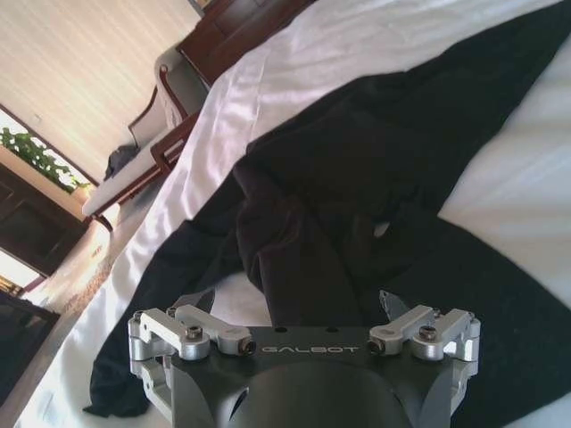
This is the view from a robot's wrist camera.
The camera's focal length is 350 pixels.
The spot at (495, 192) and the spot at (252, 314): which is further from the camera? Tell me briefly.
The spot at (252, 314).

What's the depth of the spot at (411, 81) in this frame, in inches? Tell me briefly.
Somewhere near 17.7 inches.

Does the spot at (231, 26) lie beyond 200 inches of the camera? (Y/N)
N.

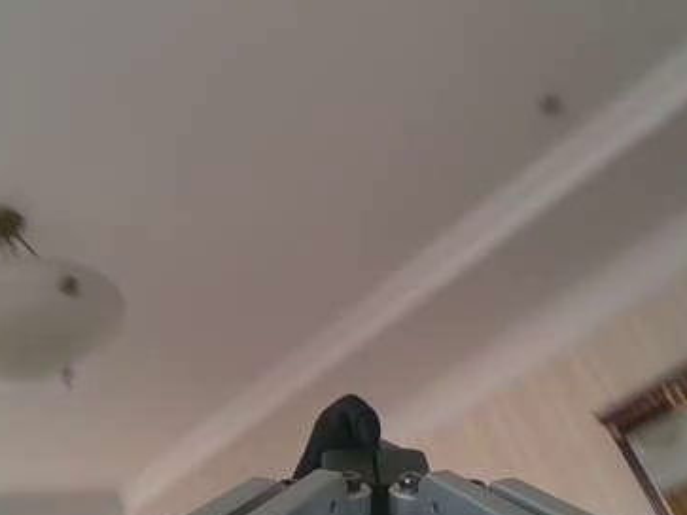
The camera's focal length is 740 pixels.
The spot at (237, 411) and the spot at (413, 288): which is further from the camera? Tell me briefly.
The spot at (237, 411).

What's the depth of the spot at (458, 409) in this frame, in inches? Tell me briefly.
Somewhere near 137.7 inches.

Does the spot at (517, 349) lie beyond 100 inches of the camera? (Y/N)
Y.

